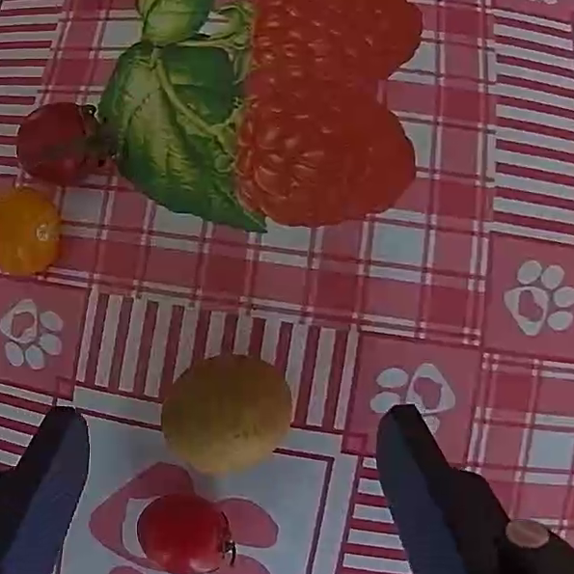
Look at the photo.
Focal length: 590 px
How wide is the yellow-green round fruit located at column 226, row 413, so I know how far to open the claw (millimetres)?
28 mm
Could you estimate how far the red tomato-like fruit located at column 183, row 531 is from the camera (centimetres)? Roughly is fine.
12 cm
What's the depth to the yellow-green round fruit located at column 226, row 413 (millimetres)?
119 mm
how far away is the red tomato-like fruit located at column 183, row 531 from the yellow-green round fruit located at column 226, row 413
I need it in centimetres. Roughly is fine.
3 cm
